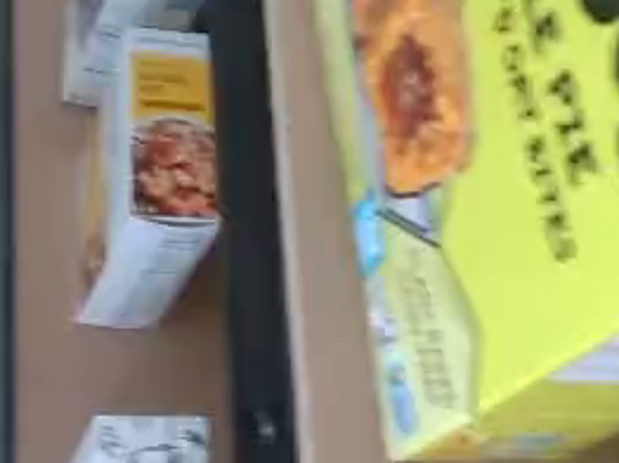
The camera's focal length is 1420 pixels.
Looking through the camera, the point at <575, 435> is about 33.1cm away.
From the lens, the point at <391, 296> is about 33.6cm away.
The camera is separated from the point at <591, 374> by 28.1cm.
From the camera's viewpoint, the closer of the point at <572, 220> and the point at <48, 107> is the point at <572, 220>.
